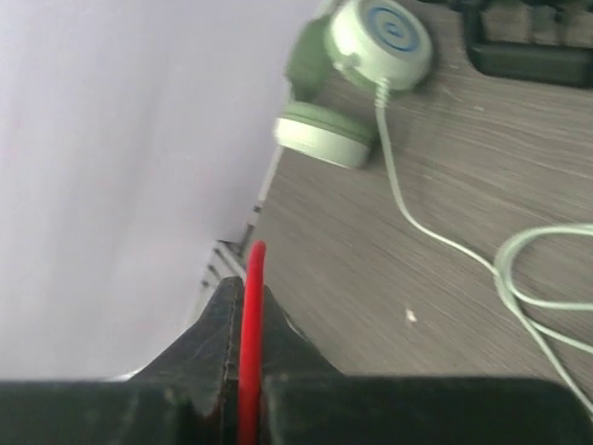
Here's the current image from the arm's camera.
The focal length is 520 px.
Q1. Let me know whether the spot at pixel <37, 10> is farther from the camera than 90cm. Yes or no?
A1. No.

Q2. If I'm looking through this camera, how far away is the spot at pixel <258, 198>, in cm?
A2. ~83.6cm.

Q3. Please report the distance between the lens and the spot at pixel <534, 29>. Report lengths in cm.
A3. ~39.7cm.

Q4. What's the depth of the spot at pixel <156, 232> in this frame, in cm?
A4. ~77.3cm.

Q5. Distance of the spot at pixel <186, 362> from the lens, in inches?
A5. ~3.4in.

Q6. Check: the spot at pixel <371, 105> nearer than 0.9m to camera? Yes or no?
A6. Yes.

